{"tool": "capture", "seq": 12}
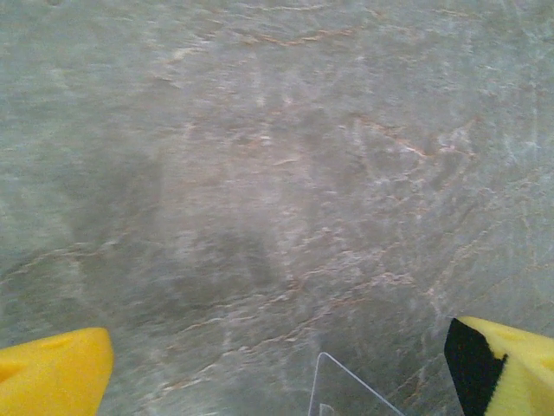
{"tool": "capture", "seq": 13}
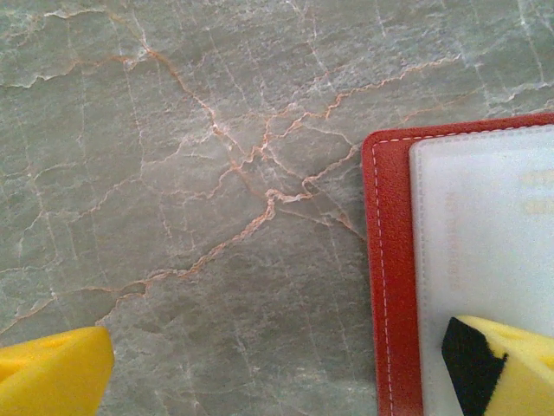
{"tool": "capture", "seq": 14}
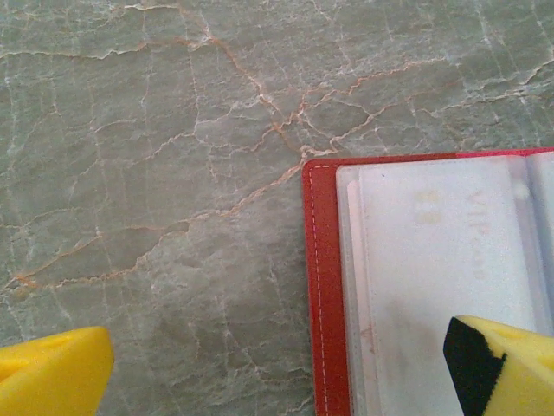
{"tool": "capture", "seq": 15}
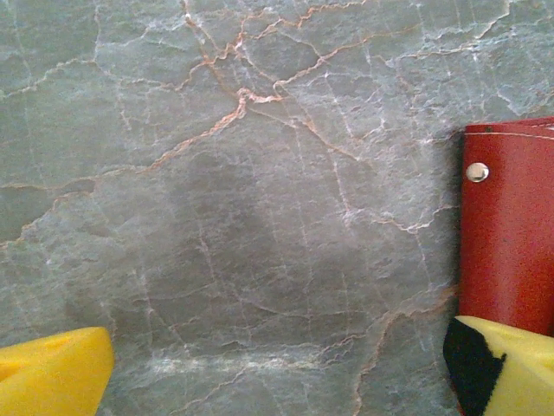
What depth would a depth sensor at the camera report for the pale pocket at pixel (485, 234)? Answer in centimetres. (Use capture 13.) 9.4 cm
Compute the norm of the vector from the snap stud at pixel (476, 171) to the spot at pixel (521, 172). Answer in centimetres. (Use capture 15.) 1.4 cm
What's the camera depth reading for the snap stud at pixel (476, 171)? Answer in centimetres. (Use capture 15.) 11.4 cm
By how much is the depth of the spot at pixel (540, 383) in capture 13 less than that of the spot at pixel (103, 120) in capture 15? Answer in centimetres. 4.3 cm
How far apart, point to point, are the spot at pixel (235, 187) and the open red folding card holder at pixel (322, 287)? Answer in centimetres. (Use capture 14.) 5.1 cm
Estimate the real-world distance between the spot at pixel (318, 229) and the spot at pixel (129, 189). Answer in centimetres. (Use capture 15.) 6.4 cm
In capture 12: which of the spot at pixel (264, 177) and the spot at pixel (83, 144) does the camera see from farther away The spot at pixel (264, 177)
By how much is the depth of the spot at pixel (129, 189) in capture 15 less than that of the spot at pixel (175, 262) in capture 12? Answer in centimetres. 2.1 cm
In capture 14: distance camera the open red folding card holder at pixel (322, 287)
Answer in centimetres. 12.8 cm
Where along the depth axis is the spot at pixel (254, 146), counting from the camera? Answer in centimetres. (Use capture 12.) 13.7 cm
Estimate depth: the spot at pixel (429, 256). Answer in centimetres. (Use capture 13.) 9.8 cm
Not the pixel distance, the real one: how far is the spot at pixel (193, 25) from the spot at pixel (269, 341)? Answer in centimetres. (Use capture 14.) 13.5 cm
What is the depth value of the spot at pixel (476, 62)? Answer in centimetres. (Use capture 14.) 13.6 cm
